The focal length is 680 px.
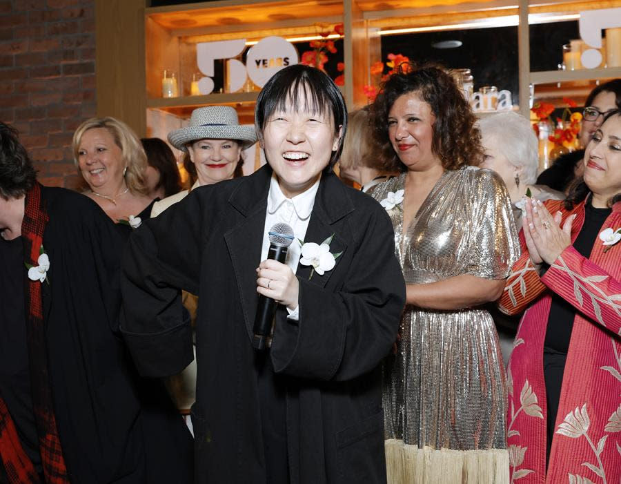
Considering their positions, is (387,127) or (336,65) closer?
(387,127)

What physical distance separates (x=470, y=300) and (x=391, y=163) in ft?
2.13

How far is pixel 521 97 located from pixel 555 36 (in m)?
0.53

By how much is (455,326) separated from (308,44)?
323 centimetres

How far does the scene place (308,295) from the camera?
1354 mm

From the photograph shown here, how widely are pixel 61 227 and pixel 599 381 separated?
67.7 inches

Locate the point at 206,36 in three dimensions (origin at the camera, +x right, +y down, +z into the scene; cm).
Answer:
(-78, -155, 510)

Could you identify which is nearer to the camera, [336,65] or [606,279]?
[606,279]

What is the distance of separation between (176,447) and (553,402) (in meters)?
1.27

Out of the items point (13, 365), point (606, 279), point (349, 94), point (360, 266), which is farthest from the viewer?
point (349, 94)

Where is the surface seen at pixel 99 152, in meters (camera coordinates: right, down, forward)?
(-1.05, -0.44, 3.36)

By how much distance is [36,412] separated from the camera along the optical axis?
216 centimetres

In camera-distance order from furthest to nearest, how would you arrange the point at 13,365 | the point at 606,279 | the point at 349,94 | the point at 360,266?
1. the point at 349,94
2. the point at 13,365
3. the point at 606,279
4. the point at 360,266

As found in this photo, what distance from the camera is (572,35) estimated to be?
448 cm

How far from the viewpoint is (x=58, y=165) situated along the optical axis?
16.8ft

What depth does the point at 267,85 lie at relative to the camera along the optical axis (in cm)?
157

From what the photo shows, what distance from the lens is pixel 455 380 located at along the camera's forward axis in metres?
2.13

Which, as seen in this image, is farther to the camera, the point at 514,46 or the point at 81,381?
the point at 514,46

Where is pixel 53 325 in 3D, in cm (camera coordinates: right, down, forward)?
(-83, 27, 218)

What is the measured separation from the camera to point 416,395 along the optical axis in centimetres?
216

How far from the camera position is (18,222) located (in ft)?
7.52

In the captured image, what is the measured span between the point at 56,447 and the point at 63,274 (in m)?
0.55

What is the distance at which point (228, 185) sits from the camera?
65.0 inches
